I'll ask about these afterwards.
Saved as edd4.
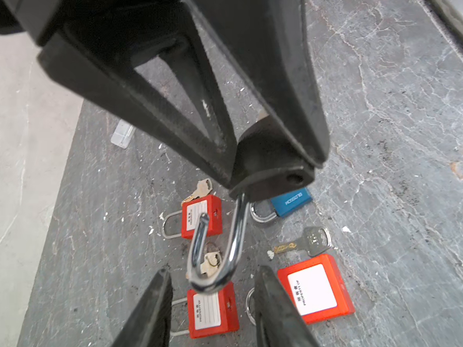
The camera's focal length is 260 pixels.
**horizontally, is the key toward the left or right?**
right

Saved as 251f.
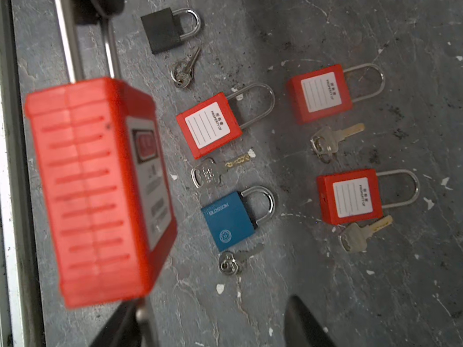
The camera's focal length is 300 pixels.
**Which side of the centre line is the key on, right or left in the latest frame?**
right

